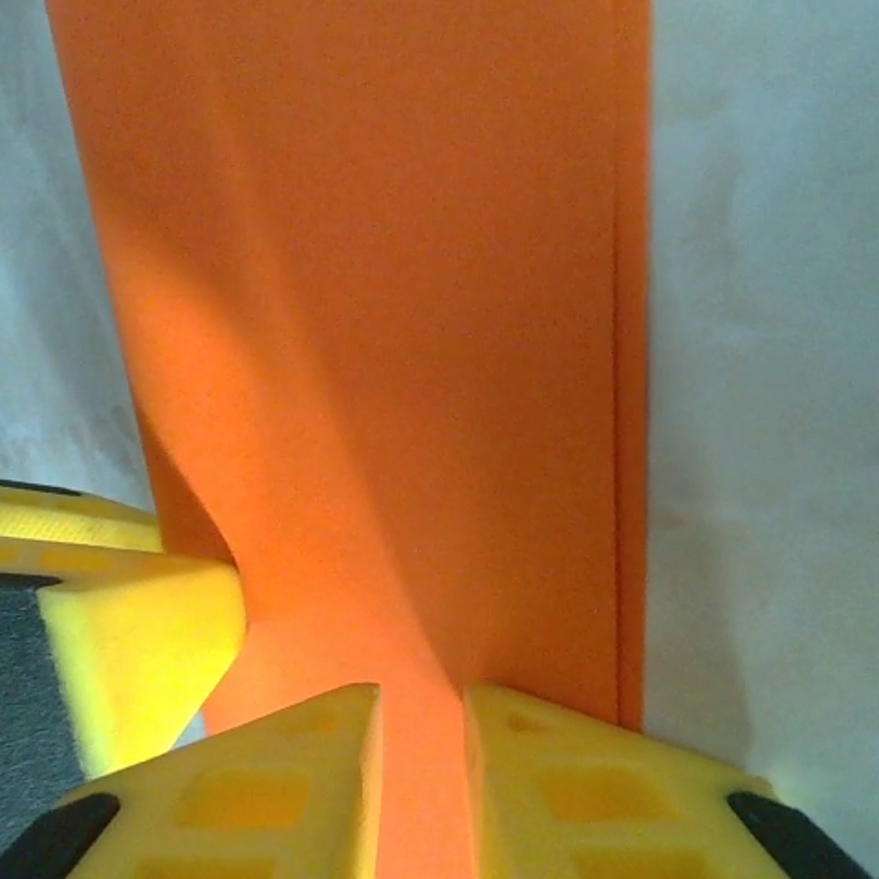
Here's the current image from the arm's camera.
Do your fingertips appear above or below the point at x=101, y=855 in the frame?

above

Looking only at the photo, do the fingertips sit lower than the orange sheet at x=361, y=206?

yes

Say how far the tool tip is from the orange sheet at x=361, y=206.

approx. 64 mm

